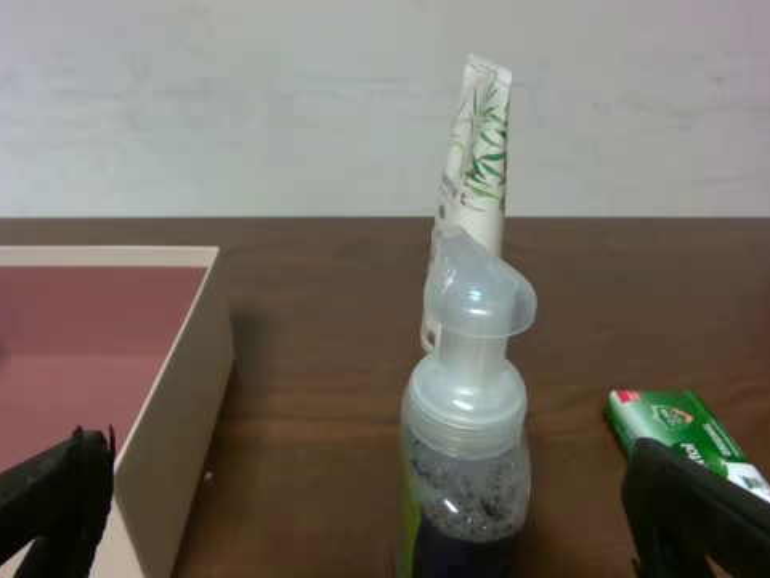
**Along the approach vector, what's the offset from the TCP to the green box at [668, 416]?
A) 326 millimeters
B) 172 millimeters
C) 90 millimeters
D) 620 millimeters**
B) 172 millimeters

**Tell me the sideways offset of the green box at [668, 416] relative to the end effector.
A) right 175 millimeters
B) left 175 millimeters**
A) right 175 millimeters

